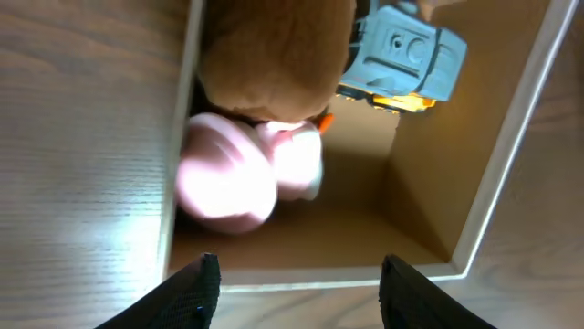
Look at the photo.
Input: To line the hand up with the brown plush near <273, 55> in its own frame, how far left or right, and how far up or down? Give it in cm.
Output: 0.8 cm to the left, 5.8 cm up
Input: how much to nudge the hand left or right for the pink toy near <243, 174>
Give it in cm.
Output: 2.4 cm to the left
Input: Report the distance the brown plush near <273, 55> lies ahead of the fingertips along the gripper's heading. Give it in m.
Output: about 0.066 m
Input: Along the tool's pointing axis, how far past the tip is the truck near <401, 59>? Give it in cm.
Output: about 10.4 cm
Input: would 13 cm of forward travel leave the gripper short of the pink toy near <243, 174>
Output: no
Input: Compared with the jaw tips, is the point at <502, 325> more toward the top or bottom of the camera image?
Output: bottom
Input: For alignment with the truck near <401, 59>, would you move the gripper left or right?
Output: right
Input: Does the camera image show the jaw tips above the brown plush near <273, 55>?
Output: no
